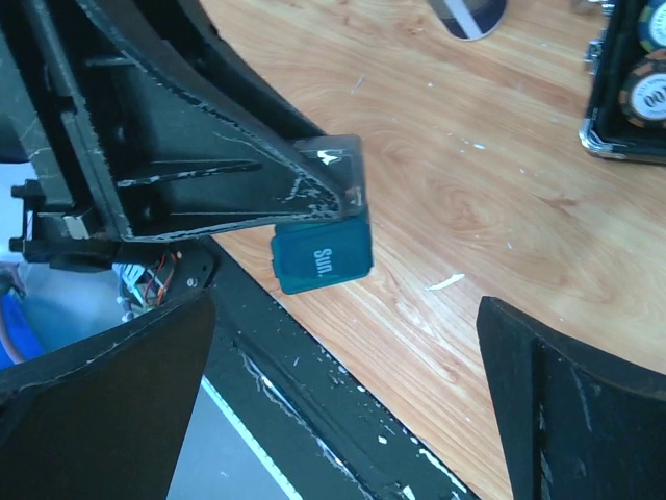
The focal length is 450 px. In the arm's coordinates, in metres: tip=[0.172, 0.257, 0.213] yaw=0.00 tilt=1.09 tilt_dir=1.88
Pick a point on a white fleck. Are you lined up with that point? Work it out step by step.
White fleck: at (456, 278)
Going straight down, the gripper lands at: (498, 302)
Error right in the picture ≈ -0.031 m
Error up in the picture ≈ 0.018 m
Picture right, in the arm's axes = (cos(yaw), sin(yaw)) = (cos(0.00), sin(0.00)) = (1.000, 0.000)
Picture up, in the arm's axes = (-sin(yaw), cos(yaw)) = (0.000, 1.000)
Move = error right * picture right + error up * picture up = -0.031 * (1.000, 0.000) + 0.018 * (0.000, 1.000) = (-0.031, 0.018) m
Goal = tip + move = (0.172, 0.257) + (-0.031, 0.018) = (0.141, 0.275) m
Distance to move = sqrt((-0.031)^2 + 0.018^2) = 0.036 m
Lined up (within 0.02 m)? 0.036 >= 0.02, so no
